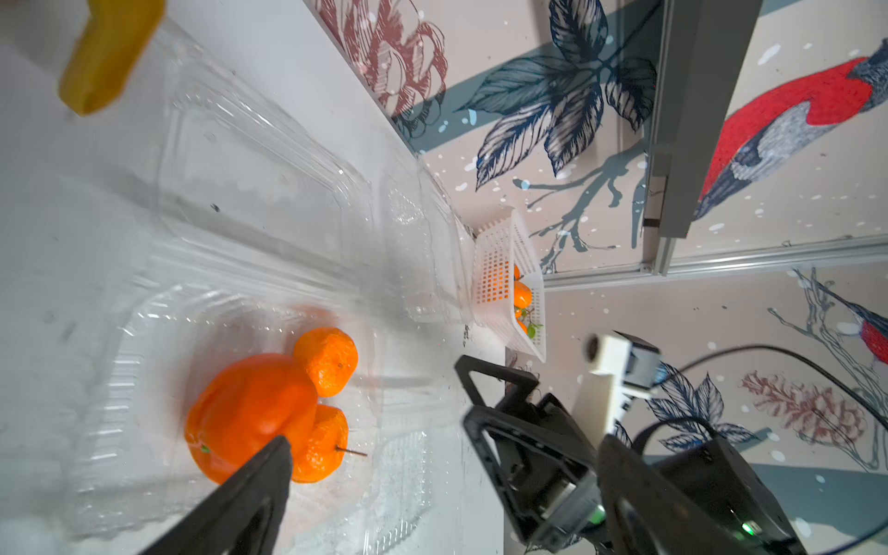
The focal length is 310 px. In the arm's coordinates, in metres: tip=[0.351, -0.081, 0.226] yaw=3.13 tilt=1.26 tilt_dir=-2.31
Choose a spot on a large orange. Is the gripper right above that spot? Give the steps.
Large orange: pixel (319, 459)
Going straight down, the gripper lands at: (120, 417)
Error right in the picture ≈ 0.117 m
Error up in the picture ≈ -0.037 m
Picture right, in the arm's axes = (cos(yaw), sin(yaw)) = (cos(3.13), sin(3.13)) = (-1.000, 0.012)
Picture up, in the arm's axes = (-sin(yaw), cos(yaw)) = (-0.012, -1.000)
Move = error right × picture right + error up × picture up = 0.117 × (-1.000, 0.012) + (-0.037) × (-0.012, -1.000) = (-0.117, 0.038) m
Target = tip + move = (0.351, -0.081) + (-0.117, 0.038) = (0.234, -0.043) m
Length of the move = √((-0.117)² + 0.038²) = 0.123 m
Lined up (within 0.02 m)? 0.123 ≥ 0.02, so no
